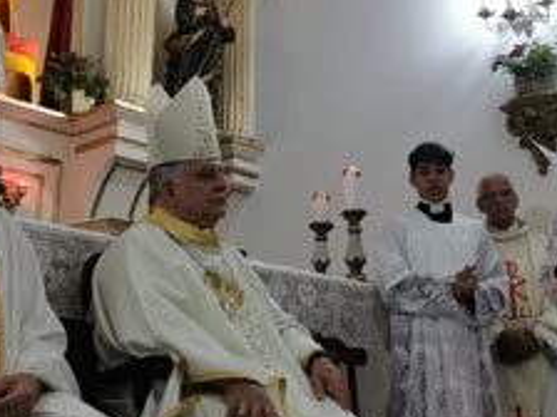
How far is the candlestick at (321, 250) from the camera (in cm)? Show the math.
Endpoints: (321, 221), (321, 274)
Physical size ~ 24.7 cm
Size in pixels = 274 - 221 = 53 px
Focal length ~ 1060 px
Distance from the camera = focal length * physical size / size in pixels = 1060 * 24.7 / 53 = 494.0 cm
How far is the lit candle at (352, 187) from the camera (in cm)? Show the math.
Endpoints: (350, 163), (351, 210)
Physical size ~ 21.3 cm
Size in pixels = sqrt((351 - 350)**2 + (210 - 163)**2) = 47 px
Distance from the camera = focal length * physical size / size in pixels = 1060 * 21.3 / 47 = 480.4 cm
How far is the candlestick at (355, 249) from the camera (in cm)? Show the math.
Endpoints: (354, 208), (353, 279)
Physical size ~ 32.8 cm
Size in pixels = sqrt((354 - 353)**2 + (279 - 208)**2) = 71 px
Distance from the camera = focal length * physical size / size in pixels = 1060 * 32.8 / 71 = 489.7 cm
